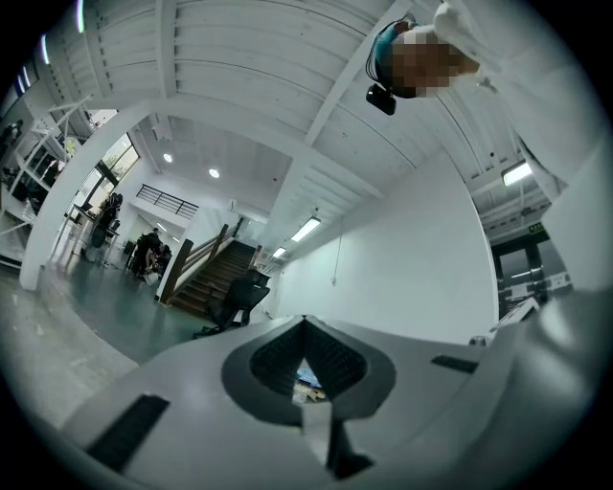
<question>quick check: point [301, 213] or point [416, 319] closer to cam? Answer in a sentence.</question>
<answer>That's point [416, 319].</answer>
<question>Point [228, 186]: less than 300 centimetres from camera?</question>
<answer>no</answer>
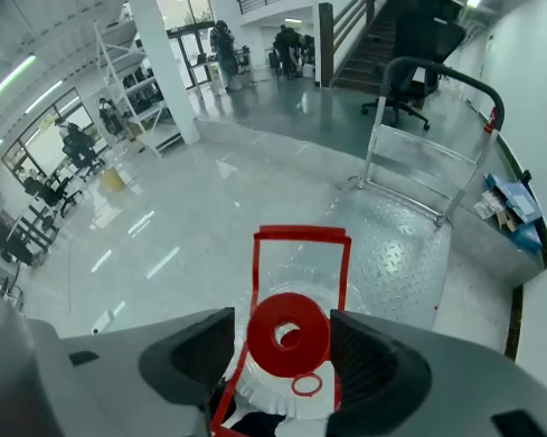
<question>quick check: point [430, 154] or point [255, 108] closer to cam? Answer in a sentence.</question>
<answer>That's point [430, 154].</answer>
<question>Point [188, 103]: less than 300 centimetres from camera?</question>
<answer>yes</answer>
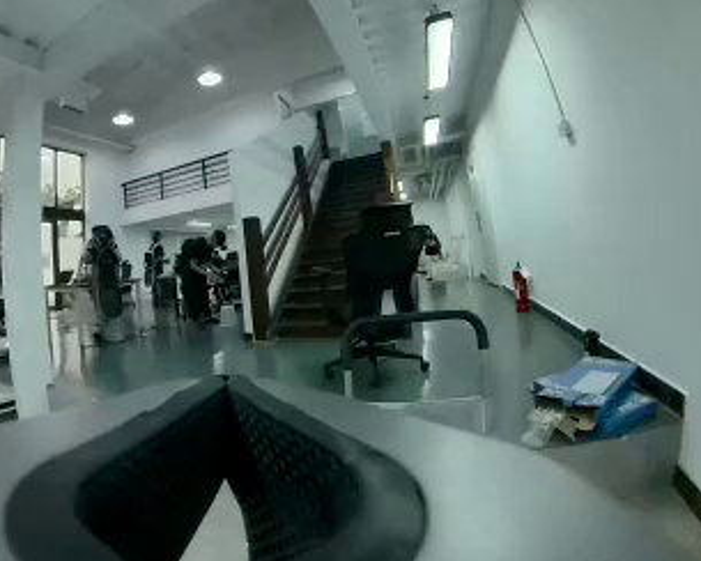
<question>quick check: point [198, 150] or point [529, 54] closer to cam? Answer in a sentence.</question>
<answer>That's point [529, 54].</answer>
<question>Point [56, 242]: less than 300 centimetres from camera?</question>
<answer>no</answer>
